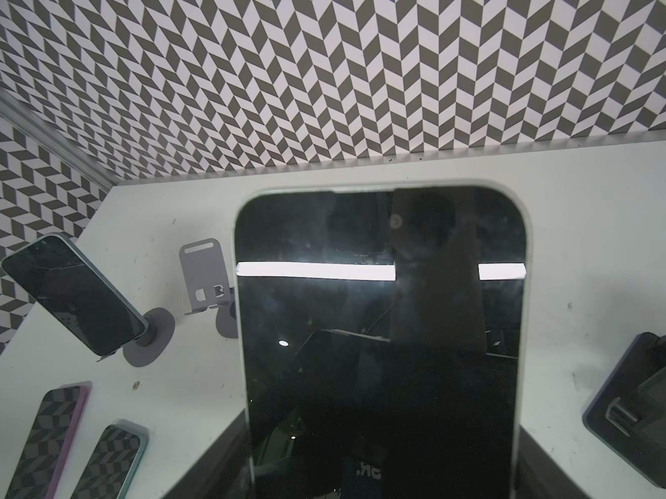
the point at [563, 167] farther than the point at [269, 242] by (mm): 300
the black stand @ [661, 410] farther than the point at [336, 286] by (mm): 104
the point at [217, 198] farther than the point at [201, 276] by (mm): 194
the point at [140, 86] farther than the point at [635, 19] by (mm): 211
